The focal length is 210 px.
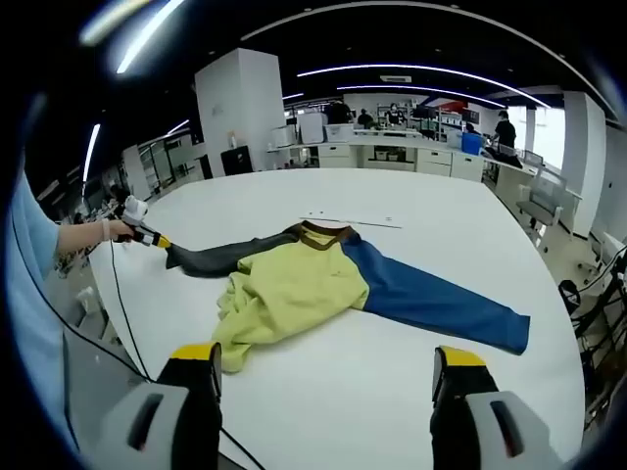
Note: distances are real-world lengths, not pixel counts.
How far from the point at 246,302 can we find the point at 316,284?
0.118m

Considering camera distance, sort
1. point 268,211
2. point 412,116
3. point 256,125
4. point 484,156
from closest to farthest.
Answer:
point 268,211 < point 484,156 < point 256,125 < point 412,116

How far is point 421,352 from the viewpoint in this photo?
0.782 ft

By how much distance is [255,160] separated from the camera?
255.6cm

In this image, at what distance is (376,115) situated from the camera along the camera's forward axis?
199.90 inches

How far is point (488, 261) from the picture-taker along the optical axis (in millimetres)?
360

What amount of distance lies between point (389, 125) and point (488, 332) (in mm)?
5974

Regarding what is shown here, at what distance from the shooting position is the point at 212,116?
7.484 feet

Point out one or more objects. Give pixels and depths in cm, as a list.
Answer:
- thin white sheet (353, 217): 57.2 cm

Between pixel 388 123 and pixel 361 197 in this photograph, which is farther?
pixel 388 123

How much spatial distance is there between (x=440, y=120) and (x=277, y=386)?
630.6cm

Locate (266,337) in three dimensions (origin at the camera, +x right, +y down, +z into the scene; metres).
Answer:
(-0.080, 0.120, 0.264)

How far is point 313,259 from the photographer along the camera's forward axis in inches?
16.60

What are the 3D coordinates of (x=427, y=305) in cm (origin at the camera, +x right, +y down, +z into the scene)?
(16.8, 8.7, 29.9)

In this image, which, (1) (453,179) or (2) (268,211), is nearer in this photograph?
(2) (268,211)

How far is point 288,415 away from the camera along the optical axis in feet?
0.620

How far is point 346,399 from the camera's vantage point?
204mm

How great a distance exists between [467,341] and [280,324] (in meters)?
0.279
